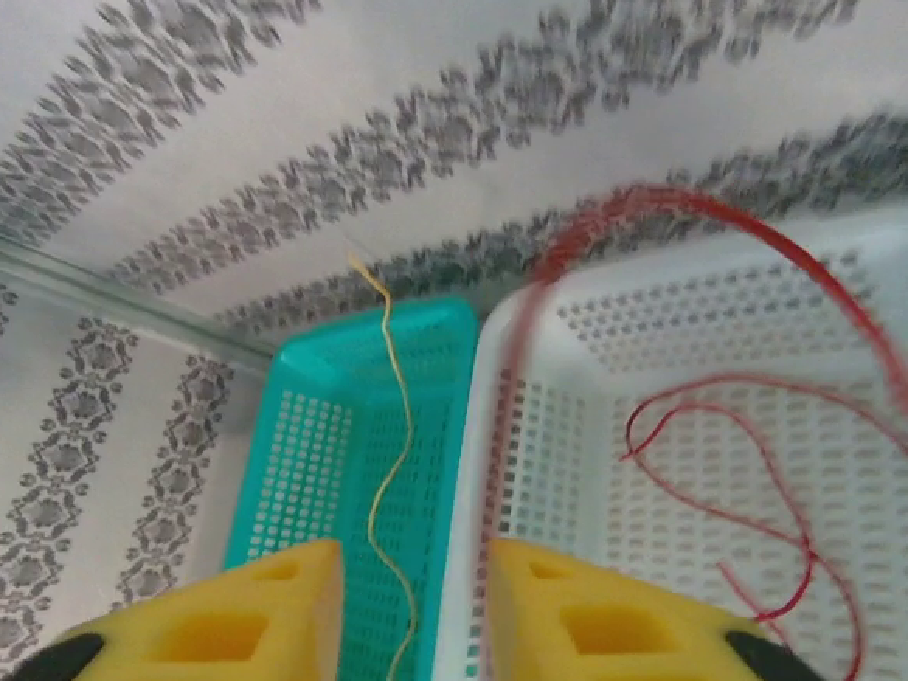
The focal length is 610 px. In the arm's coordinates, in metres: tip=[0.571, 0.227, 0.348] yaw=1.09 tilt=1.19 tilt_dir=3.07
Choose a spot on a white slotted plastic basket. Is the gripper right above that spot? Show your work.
White slotted plastic basket: pixel (634, 328)
Going straight down, the gripper lands at: (891, 666)
Offset right in the image ≈ -0.056 m
Offset up in the image ≈ 0.188 m
Image right, in the arm's axes = (cos(yaw), sin(yaw)) = (cos(1.09), sin(1.09)) = (0.462, 0.887)
Image up, in the arm's axes = (-sin(yaw), cos(yaw)) = (-0.887, 0.462)
Move = offset right * image right + offset up * image up = -0.056 * (0.462, 0.887) + 0.188 * (-0.887, 0.462) = (-0.193, 0.037) m
Goal = tip + move = (0.571, 0.227) + (-0.193, 0.037) = (0.378, 0.264) m
Distance to move = sqrt((-0.193)^2 + 0.037^2) = 0.197 m
Lined up (within 0.02 m)? 0.197 >= 0.02, so no
